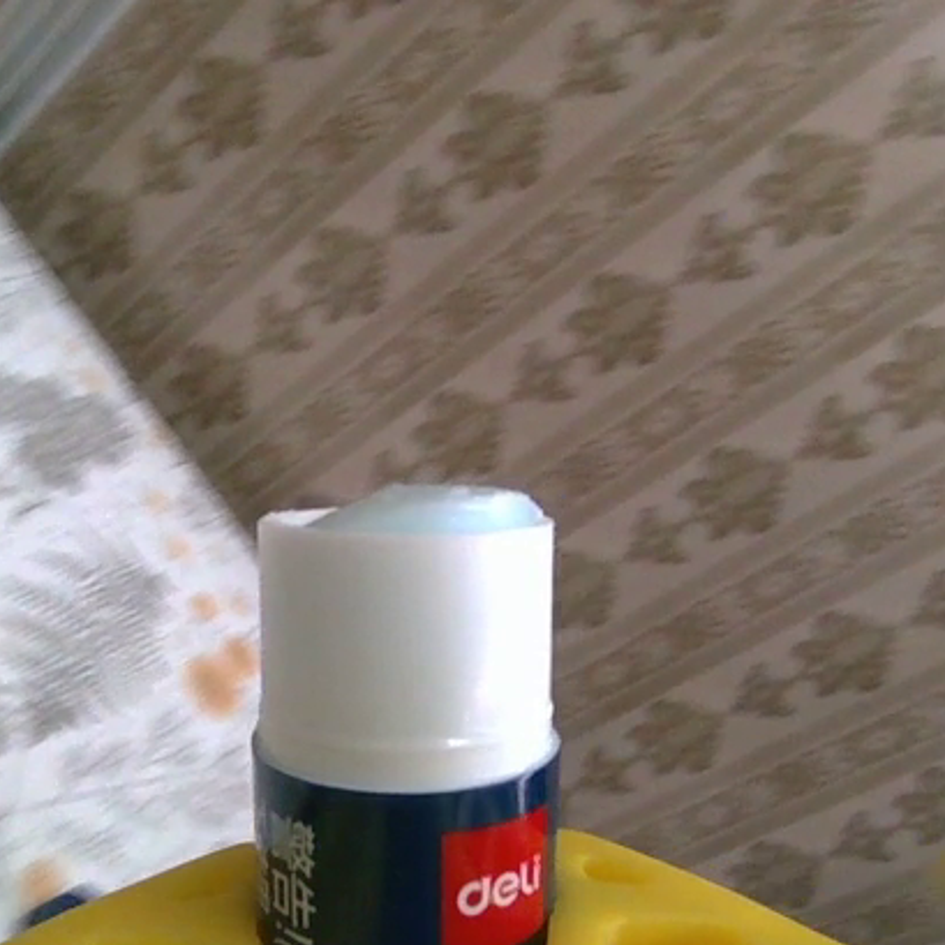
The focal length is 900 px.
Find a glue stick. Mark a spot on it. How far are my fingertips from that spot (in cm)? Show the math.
Where the fingertips would meet: pixel (401, 885), depth ≈ 9.4 cm
Glue stick: pixel (405, 745), depth ≈ 6.2 cm
Ahead = object depth − fingertip depth = 6.2 − 9.4 = -3.2 cm
Right of the fingertips ≈ 0.0 cm
Down from the fingertips ≈ -2.1 cm
Straight-line distance = √(ahead² + right² + down²) = √((-3.2)² + 0.0² + (-2.1)²) = 3.8 cm
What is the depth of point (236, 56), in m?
0.61
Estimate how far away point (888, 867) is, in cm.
67.0
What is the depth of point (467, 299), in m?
0.62
